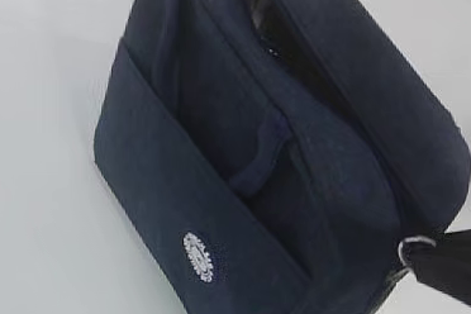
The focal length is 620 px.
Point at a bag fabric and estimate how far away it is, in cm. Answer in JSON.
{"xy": [274, 144], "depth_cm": 29.8}
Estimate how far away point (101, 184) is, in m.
0.46
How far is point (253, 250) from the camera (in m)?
0.34
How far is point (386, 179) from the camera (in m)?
0.32
